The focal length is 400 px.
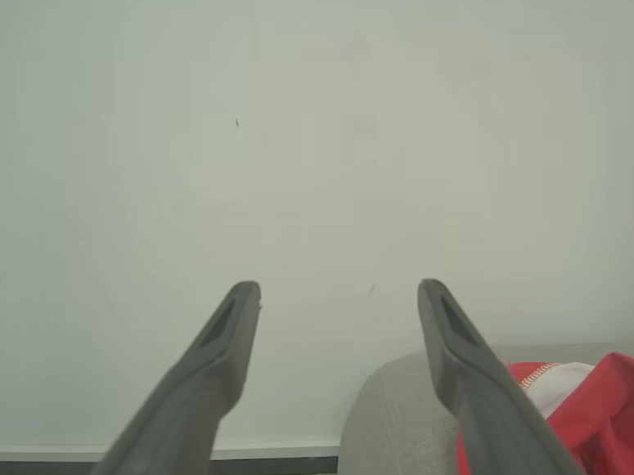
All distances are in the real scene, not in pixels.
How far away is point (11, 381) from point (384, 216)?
607mm

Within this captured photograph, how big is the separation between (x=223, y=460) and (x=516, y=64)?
0.720m

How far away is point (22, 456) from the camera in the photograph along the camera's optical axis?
2.058ft

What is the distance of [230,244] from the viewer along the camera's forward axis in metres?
0.557

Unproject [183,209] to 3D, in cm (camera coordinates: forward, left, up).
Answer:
(54.7, 17.3, 3.5)

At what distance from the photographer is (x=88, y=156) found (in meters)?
0.533

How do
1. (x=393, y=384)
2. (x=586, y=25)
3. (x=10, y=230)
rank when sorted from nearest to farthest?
1. (x=393, y=384)
2. (x=586, y=25)
3. (x=10, y=230)

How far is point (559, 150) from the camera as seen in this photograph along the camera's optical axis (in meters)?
0.517

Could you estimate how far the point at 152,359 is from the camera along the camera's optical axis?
23.51 inches

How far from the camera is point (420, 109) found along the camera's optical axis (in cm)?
51.1

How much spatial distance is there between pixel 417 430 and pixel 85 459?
0.579 m

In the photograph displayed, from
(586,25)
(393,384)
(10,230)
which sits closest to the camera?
(393,384)

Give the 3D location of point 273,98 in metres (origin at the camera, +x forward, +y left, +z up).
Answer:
(0.514, 0.051, 0.168)

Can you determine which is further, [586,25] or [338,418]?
[338,418]

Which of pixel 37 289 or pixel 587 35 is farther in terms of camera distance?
pixel 37 289

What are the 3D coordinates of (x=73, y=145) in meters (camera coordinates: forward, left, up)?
(0.530, 0.300, 0.113)

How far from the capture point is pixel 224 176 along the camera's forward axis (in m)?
0.537

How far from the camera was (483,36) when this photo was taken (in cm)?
48.6

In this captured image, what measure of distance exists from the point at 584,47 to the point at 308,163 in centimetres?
37.0

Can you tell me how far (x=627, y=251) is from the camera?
1.793 ft

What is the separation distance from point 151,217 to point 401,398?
1.286 feet

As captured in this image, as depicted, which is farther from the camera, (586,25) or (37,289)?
(37,289)

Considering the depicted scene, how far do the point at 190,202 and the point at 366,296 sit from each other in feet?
0.889
